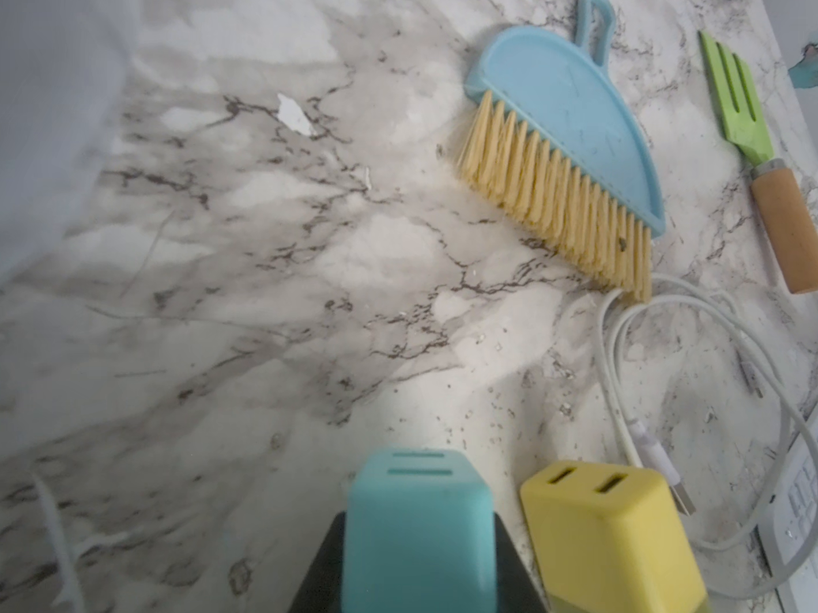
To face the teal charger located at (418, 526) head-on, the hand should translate 0.2 cm to the right and 2.7 cm up.
